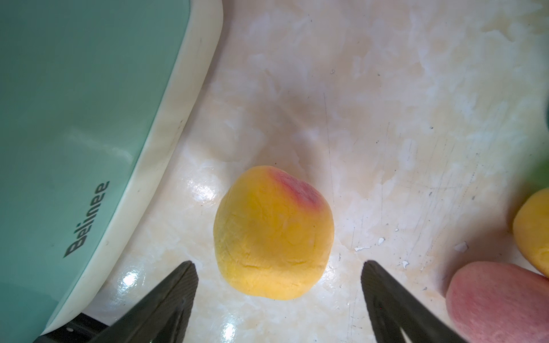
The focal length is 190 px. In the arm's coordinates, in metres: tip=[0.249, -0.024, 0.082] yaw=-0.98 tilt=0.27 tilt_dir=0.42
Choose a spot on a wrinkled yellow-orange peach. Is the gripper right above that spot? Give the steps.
Wrinkled yellow-orange peach: at (273, 225)
Going straight down, the gripper lands at: (276, 271)
Offset right in the picture: about 0.000 m
Offset up in the picture: about 0.021 m
Picture right, in the arm's axes = (cos(yaw), sin(yaw)) = (cos(-0.98), sin(-0.98)) = (0.557, -0.830)
Picture up, in the arm's axes = (-sin(yaw), cos(yaw)) = (0.830, 0.557)
Move = offset right * picture right + offset up * picture up = 0.000 * (0.557, -0.830) + 0.021 * (0.830, 0.557) = (0.017, 0.012) m
Goal = tip + move = (0.249, -0.024) + (0.017, 0.012) = (0.266, -0.012) m
Distance to move = sqrt(0.017^2 + 0.012^2) = 0.021 m
Lined up (within 0.02 m)? 0.021 >= 0.02, so no
